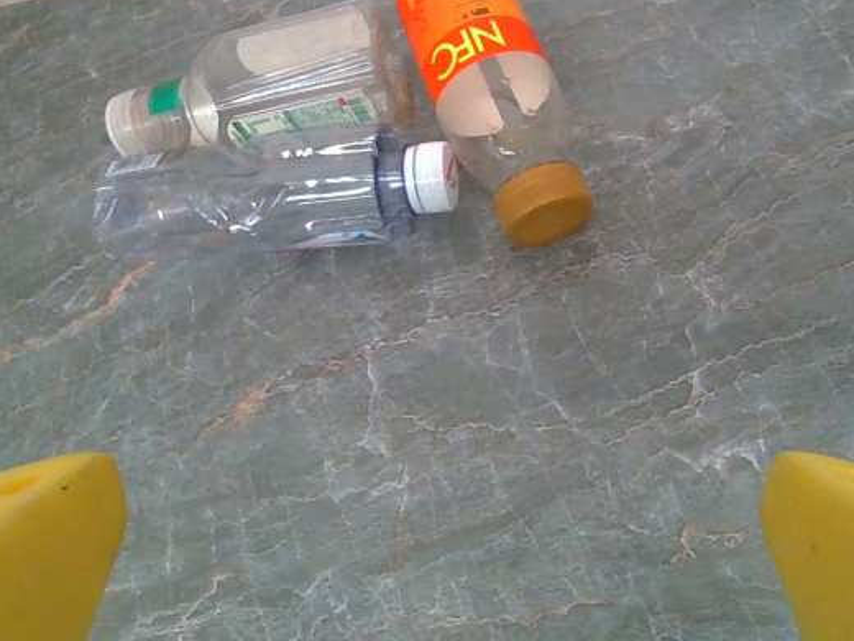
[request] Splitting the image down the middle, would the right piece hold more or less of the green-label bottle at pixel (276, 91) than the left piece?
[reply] less
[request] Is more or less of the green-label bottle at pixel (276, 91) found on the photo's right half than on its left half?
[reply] less
